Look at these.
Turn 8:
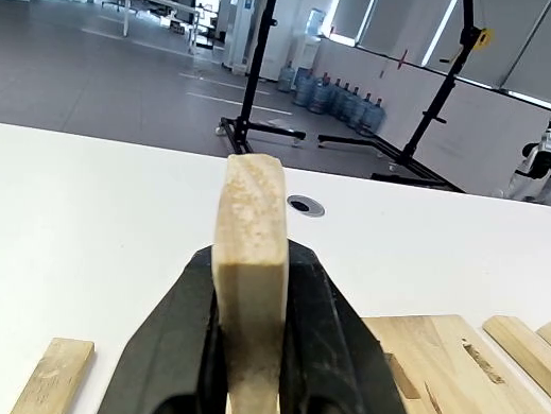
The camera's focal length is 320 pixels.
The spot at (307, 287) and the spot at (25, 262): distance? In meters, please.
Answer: 0.275 m.
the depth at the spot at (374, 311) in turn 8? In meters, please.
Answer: 0.318 m.
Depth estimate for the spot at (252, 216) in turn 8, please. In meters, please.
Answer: 0.063 m.
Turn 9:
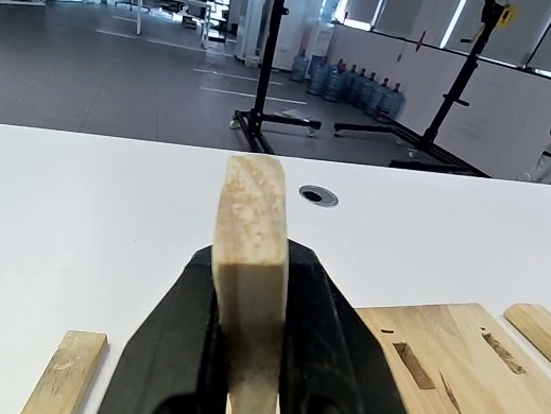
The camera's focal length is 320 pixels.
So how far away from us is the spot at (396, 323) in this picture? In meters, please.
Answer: 0.257 m.
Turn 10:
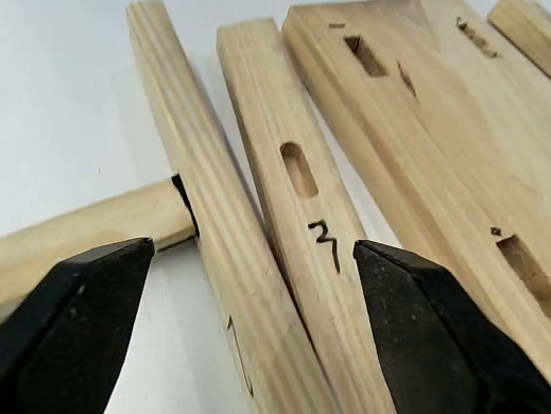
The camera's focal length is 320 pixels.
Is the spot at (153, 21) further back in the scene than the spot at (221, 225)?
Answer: Yes.
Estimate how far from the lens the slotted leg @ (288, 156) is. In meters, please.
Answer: 0.153 m.
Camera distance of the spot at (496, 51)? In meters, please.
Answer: 0.217 m.
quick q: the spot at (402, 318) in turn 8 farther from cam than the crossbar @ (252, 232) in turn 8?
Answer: Yes.
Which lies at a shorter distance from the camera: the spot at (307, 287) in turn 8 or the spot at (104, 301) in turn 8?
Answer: The spot at (307, 287) in turn 8.
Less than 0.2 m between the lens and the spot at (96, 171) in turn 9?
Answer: No.
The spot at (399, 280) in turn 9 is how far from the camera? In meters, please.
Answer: 0.345 m.
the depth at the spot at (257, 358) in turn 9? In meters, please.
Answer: 0.065 m.
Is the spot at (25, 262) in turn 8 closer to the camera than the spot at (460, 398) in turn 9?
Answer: No.
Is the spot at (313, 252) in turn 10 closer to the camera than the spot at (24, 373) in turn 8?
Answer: Yes.
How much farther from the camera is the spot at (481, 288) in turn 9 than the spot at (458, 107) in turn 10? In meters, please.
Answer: 0.188 m.
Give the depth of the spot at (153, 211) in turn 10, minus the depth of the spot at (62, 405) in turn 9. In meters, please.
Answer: -0.032 m.
